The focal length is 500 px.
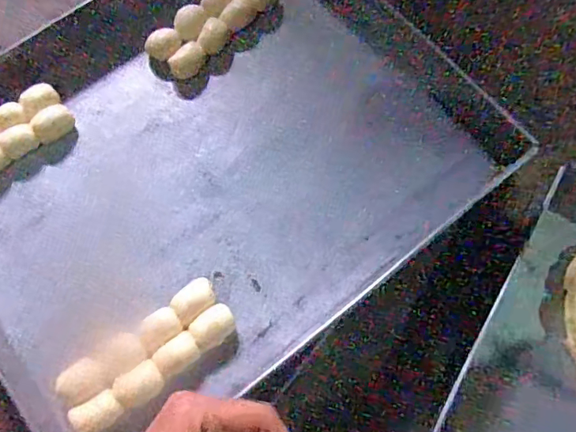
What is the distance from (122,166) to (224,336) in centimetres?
20.5

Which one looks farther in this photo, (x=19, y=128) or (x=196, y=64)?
(x=196, y=64)

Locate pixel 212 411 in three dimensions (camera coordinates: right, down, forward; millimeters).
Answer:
(-46, 117, 296)

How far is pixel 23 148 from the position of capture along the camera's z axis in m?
0.477

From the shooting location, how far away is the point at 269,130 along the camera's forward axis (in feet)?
1.758

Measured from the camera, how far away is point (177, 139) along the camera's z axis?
1.682ft

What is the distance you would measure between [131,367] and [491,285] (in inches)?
13.55

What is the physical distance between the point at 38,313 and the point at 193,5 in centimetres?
36.6

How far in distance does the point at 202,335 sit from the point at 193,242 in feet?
0.307

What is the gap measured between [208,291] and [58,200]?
18.4cm

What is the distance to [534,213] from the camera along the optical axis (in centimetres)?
50.9

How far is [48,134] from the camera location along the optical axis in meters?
0.488

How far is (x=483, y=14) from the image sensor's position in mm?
526

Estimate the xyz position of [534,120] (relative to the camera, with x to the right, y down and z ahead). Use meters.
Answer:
(0.229, -0.090, 0.501)

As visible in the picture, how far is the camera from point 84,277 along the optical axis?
0.469m

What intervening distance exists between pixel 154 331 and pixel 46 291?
0.396 feet

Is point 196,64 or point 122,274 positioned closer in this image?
point 122,274

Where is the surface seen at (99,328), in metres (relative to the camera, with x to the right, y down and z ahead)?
(-0.181, 0.109, 0.458)

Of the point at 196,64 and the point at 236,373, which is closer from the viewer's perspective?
the point at 236,373

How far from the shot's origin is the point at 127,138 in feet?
1.667

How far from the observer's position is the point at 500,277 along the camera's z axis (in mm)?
503
